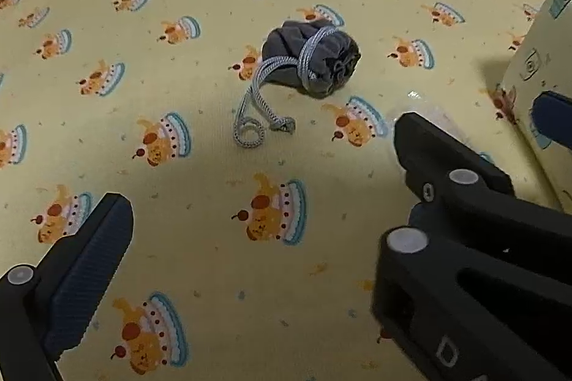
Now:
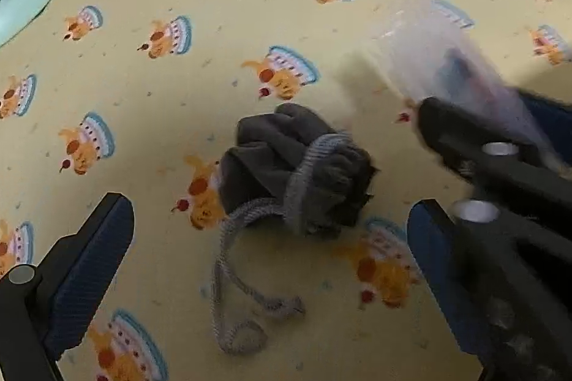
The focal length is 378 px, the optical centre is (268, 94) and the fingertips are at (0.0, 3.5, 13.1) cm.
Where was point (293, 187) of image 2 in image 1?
[305, 48]
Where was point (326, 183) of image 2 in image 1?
[326, 44]
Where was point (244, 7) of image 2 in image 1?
out of view
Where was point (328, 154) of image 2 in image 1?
[331, 33]
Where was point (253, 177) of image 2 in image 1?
[285, 43]
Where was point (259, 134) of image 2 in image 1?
[294, 25]
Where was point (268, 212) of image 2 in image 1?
[287, 63]
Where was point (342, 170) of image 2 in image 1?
[337, 40]
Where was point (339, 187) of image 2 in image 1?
[334, 48]
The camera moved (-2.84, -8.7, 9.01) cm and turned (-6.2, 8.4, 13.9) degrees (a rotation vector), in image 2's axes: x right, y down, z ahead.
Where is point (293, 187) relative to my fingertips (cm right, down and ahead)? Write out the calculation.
Same point in image 1: (305, 48)
Lens distortion: small
Corrected for the turn = (305, 48) rotated by (6.2, -8.4, -13.9) degrees = (233, 5)
Parallax in y = 5 - 187 = -182 px
Pixels from centre = 5 - 94 = -89 px
Depth = (focal length * move down - pixels from centre * move ahead) / parallax = (378 * (-8.7) - (-89) * 9.01) / (-182) = (-3288.6 - (-801.89)) / (-182) = -2486.71 / (-182) = 13.7 cm
Right of the camera = (x - centre x) * depth / focal length = (293 - 268) * 13.7 / 378 = 0.9 cm
Down from the camera = (y - centre y) * depth / focal length = (187 - 94) * 13.7 / 378 = 3.4 cm
From the fingertips = (right, down, depth) - fingertips = (0.9, 3.4, 13.7) - (0.0, 3.5, 13.1) = (0.9, -0.1, 0.6) cm
If I closed now, would that point be between the fingertips? maybe
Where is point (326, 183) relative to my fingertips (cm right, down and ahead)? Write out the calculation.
Same point in image 1: (326, 44)
Lens distortion: small
Corrected for the turn = (326, 44) rotated by (6.2, -8.4, -13.9) degrees = (252, -3)
Parallax in y = -3 - 183 = -186 px
Pixels from centre = -3 - 94 = -97 px
Depth = (focal length * move down - pixels from centre * move ahead) / parallax = (378 * (-8.7) - (-97) * 9.01) / (-186) = (-3288.6 - (-873.97)) / (-186) = -2414.63 / (-186) = 13.0 cm
Right of the camera = (x - centre x) * depth / focal length = (326 - 268) * 13.0 / 378 = 2.0 cm
Down from the camera = (y - centre y) * depth / focal length = (183 - 94) * 13.0 / 378 = 3.1 cm
From the fingertips = (right, down, depth) - fingertips = (2.0, 3.1, 13.0) - (0.0, 3.5, 13.1) = (2.0, -0.4, -0.1) cm
If I closed now, would that point be between the fingertips? maybe
